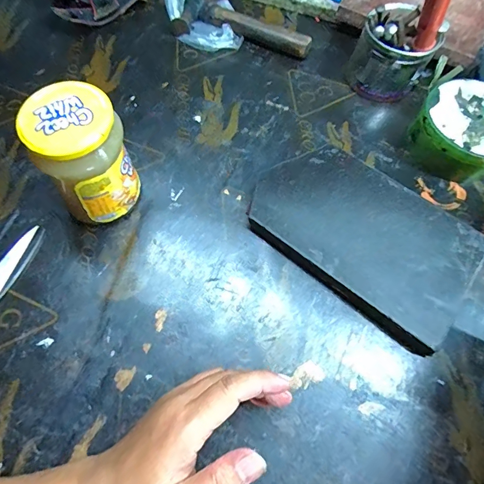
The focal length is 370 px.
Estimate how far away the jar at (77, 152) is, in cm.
34.0
